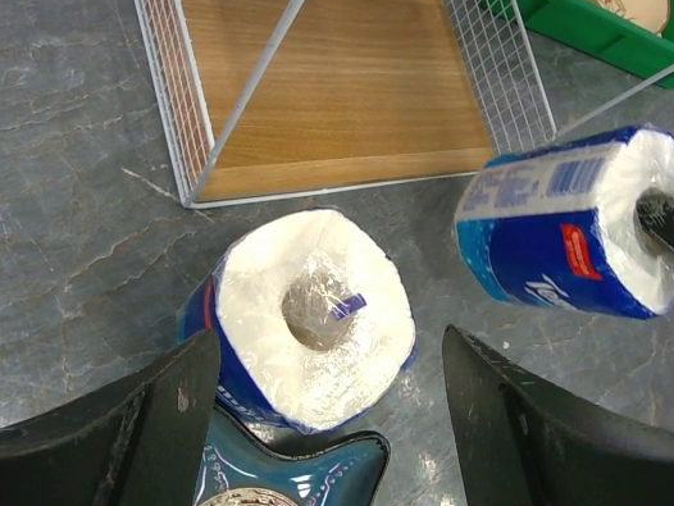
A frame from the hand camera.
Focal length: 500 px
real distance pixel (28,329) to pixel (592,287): 32.1 centimetres
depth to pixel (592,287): 27.7 centimetres
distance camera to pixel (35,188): 30.6 centimetres
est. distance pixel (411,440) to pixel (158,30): 34.5 centimetres
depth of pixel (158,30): 34.2 centimetres
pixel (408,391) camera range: 38.8 centimetres
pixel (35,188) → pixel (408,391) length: 29.4 centimetres
